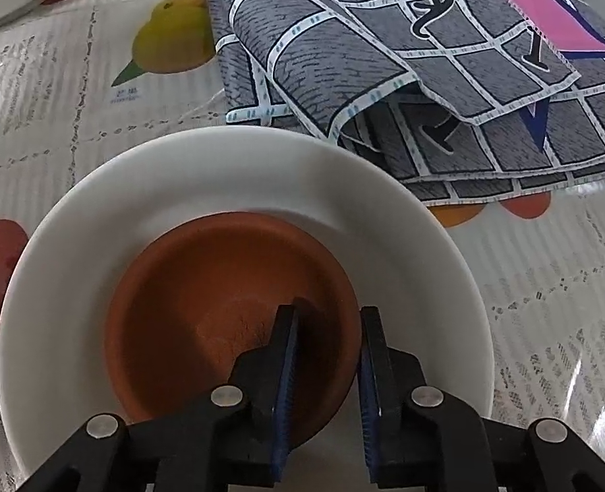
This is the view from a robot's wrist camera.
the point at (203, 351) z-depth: 5 inches
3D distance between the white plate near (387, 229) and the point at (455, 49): 5 inches
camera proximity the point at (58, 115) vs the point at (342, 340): The point at (342, 340)
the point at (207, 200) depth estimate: 5 inches
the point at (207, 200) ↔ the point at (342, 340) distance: 2 inches
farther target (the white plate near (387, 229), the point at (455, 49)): The point at (455, 49)
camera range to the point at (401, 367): 4 inches
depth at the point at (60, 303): 4 inches
